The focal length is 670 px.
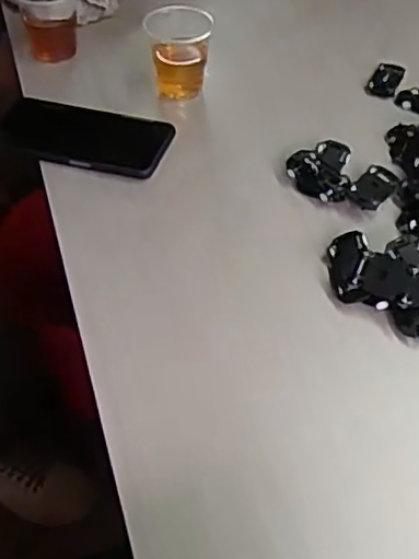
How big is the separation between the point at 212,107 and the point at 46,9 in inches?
7.42

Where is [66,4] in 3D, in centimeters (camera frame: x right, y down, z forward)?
(-14.0, -27.0, 64.9)

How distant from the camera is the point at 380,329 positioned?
1.589ft

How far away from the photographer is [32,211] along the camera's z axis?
1043 mm

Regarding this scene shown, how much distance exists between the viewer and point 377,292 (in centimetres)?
48.6

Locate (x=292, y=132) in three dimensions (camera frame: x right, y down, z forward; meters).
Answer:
(0.081, -0.143, 0.639)

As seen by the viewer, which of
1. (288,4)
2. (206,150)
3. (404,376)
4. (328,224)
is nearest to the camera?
(404,376)

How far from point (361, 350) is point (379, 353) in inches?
0.49

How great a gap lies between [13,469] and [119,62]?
2.288 ft

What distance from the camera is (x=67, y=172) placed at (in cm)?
59.8

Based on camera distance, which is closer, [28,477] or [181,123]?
[181,123]

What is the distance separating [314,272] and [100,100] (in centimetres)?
28.2

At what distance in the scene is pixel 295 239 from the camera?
53.7cm

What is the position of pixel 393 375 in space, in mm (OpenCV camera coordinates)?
(126, 65, 457)

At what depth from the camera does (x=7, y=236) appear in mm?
1040

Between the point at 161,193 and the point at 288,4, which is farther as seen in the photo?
the point at 288,4

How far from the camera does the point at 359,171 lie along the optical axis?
1.933ft

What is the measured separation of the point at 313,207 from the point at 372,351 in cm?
15.0

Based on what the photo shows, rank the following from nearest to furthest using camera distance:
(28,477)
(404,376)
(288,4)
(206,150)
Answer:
(404,376) → (206,150) → (288,4) → (28,477)

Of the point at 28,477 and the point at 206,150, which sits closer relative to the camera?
the point at 206,150

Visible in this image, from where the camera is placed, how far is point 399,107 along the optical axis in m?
0.66

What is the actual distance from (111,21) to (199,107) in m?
0.20

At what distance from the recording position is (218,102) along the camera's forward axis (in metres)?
0.67
